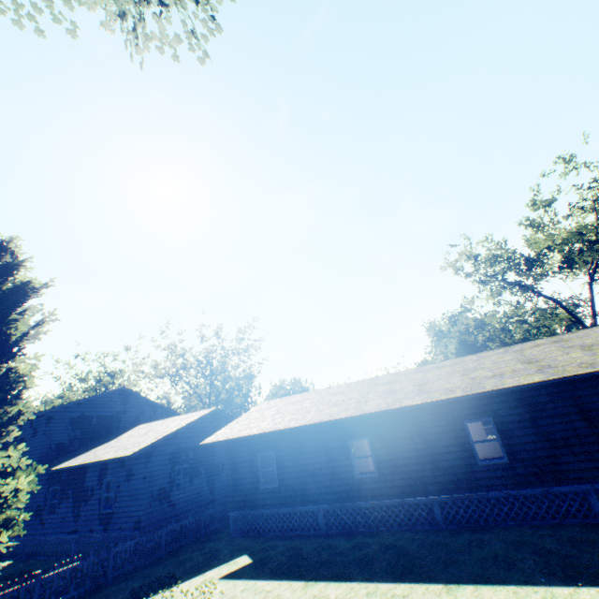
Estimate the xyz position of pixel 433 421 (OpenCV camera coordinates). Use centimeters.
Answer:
(568, 516, 1266)

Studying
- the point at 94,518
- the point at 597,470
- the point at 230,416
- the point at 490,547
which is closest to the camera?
the point at 490,547

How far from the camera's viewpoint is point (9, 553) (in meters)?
18.2

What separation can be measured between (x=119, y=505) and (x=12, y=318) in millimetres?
10703

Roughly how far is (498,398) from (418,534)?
6.05 metres

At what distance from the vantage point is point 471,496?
11.3m

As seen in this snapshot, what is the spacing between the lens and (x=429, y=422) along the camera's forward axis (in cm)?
1273

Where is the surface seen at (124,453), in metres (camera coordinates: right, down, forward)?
(-8.86, 7.77, 15.12)

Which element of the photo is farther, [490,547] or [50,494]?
[50,494]

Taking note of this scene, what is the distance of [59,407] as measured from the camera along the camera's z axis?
2120 cm

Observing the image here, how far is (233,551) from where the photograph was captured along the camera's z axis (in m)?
12.9

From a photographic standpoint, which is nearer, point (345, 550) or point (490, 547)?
point (490, 547)

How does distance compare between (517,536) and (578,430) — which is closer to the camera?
(517,536)

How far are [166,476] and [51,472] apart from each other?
333 inches

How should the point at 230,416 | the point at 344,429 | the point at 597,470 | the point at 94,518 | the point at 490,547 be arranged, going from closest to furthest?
1. the point at 490,547
2. the point at 597,470
3. the point at 344,429
4. the point at 94,518
5. the point at 230,416

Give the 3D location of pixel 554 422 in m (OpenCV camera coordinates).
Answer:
(9.34, 4.51, 10.97)

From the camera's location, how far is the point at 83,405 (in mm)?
23094

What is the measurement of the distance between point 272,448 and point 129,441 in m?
9.24

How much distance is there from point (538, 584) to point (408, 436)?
596 cm

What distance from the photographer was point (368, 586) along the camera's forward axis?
8258 millimetres

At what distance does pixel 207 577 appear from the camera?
10.7 meters

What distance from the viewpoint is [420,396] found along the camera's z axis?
12680mm

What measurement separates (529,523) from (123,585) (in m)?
14.9
